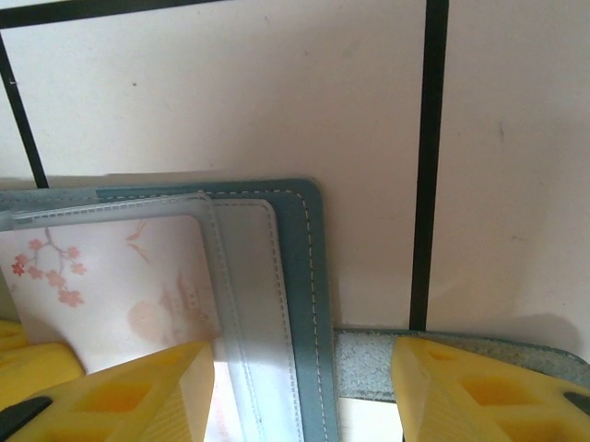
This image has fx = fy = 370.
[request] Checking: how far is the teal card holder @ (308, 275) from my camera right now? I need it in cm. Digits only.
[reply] 8.9
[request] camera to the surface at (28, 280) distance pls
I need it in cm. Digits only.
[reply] 9.8
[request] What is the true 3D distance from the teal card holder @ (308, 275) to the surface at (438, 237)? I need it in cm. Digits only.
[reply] 3.1
